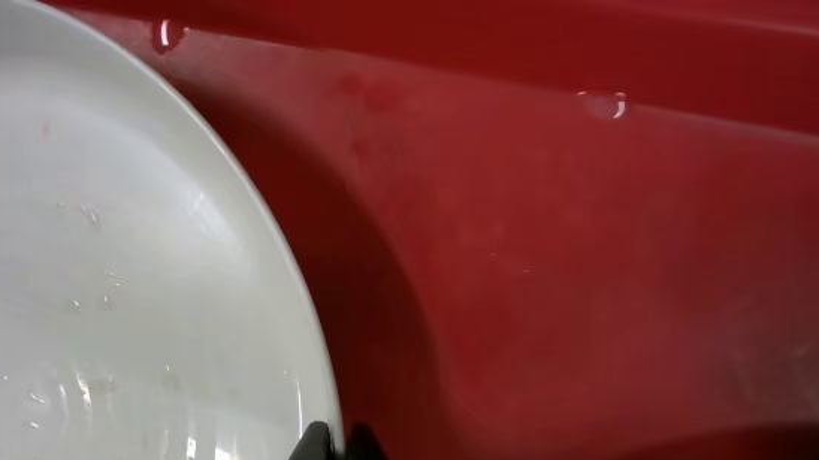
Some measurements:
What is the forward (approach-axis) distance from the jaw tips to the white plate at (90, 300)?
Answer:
Estimated 3.0 cm.
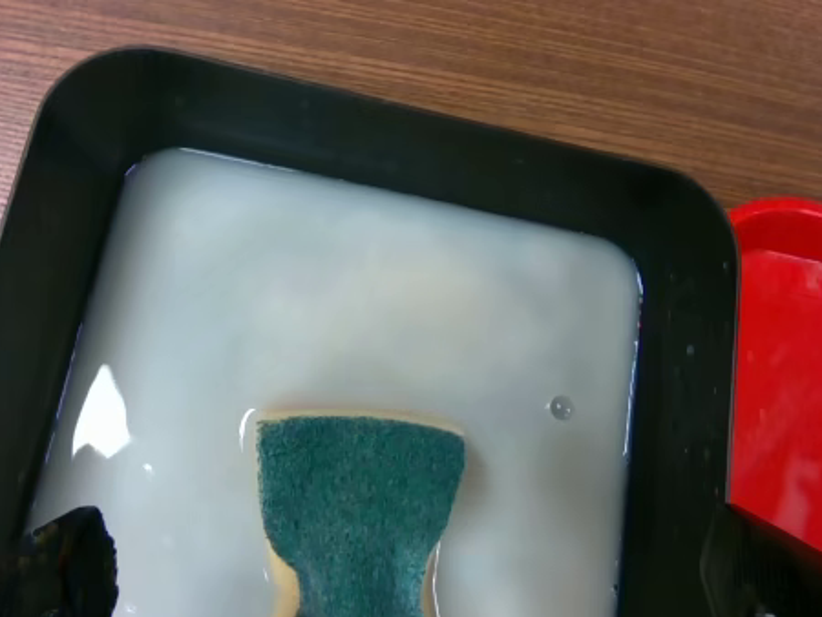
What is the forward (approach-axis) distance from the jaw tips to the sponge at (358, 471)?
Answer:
Estimated 5.8 cm.
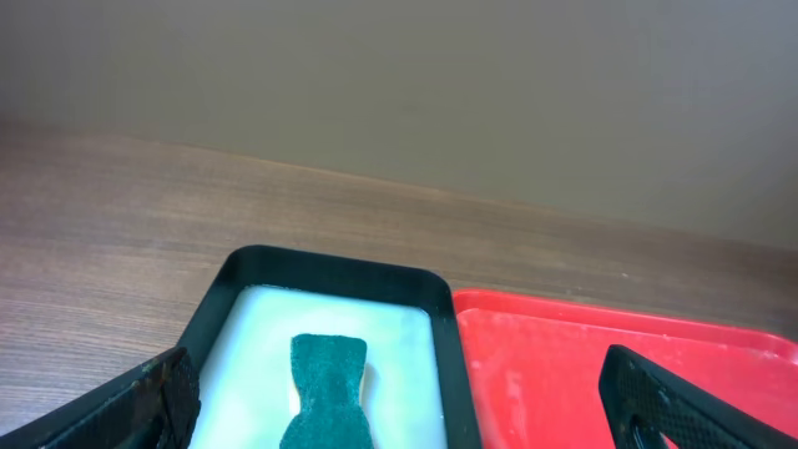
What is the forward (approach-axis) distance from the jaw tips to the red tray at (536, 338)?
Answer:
Estimated 21.7 cm.
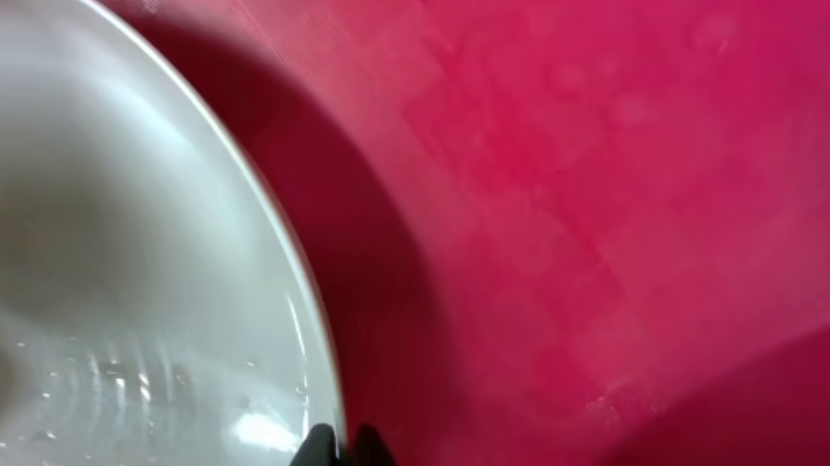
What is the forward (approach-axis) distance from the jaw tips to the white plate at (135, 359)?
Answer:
Estimated 2.7 cm.
